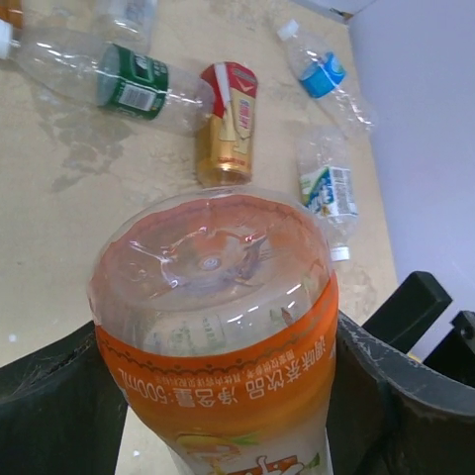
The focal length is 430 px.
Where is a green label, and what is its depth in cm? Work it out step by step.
Pixel: (142, 78)
Edges: (103, 74), (165, 95)
Span in pixels = √((165 − 103)² + (95 − 74)²) = 65 px
Actual span ≈ 6.3 cm
Distance from the camera = focal length × actual span ÷ span in pixels = 430 × 6.3 ÷ 65 = 41.7 cm
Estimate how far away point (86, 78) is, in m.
0.42
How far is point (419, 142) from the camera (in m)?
0.77
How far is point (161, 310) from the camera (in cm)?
9.2
